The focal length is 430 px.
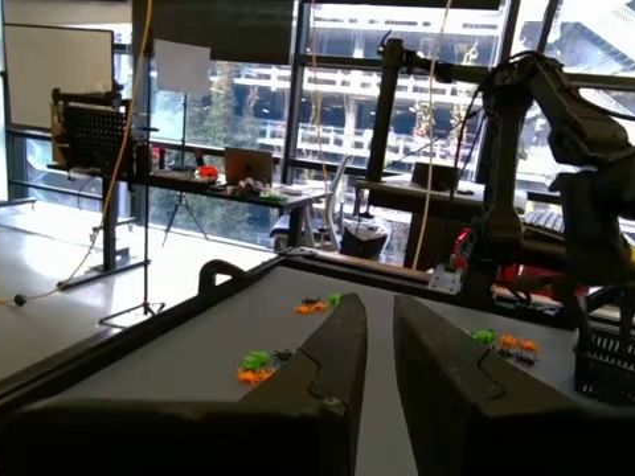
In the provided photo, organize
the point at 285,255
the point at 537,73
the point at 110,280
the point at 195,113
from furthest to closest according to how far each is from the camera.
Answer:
the point at 195,113, the point at 110,280, the point at 285,255, the point at 537,73

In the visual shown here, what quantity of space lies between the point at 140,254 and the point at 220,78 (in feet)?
4.964

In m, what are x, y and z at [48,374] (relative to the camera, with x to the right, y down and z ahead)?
(-0.248, 0.127, 0.396)

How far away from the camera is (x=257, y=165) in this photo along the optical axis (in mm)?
2385

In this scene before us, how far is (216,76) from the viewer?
11.255ft

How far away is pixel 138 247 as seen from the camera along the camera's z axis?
3.099m

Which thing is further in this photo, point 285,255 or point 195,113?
point 195,113

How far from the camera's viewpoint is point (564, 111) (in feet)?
1.793

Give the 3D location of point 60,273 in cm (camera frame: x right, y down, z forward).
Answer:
(-162.5, 22.3, 272.1)

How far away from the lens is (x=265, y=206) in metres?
2.044

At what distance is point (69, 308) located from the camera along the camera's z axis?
2286 millimetres

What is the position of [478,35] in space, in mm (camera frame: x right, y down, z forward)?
(1148, -1450, 3033)

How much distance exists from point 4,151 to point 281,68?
2.499 meters

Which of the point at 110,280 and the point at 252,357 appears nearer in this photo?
the point at 252,357

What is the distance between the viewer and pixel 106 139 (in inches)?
85.09

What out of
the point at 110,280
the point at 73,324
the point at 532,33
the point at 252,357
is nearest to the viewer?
the point at 252,357

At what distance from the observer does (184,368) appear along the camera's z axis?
45.0cm

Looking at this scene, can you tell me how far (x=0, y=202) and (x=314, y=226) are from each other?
2.843 meters

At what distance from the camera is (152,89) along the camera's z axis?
11.030ft

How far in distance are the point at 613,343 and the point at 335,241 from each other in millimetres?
2453

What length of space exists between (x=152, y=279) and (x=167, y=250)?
24.53 inches

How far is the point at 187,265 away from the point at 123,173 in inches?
38.92

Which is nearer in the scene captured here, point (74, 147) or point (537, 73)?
point (537, 73)
